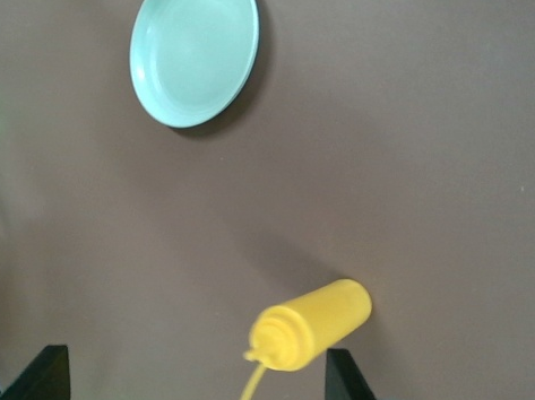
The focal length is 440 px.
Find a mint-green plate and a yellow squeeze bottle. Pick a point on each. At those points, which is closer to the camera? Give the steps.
Mint-green plate: at (193, 40), depth ≈ 53.7 cm
Yellow squeeze bottle: at (312, 327), depth ≈ 31.8 cm
Compare the depths: 31.8 < 53.7
Closer: yellow squeeze bottle
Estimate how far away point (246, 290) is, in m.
0.504
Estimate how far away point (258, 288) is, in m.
0.494
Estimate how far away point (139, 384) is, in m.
0.617
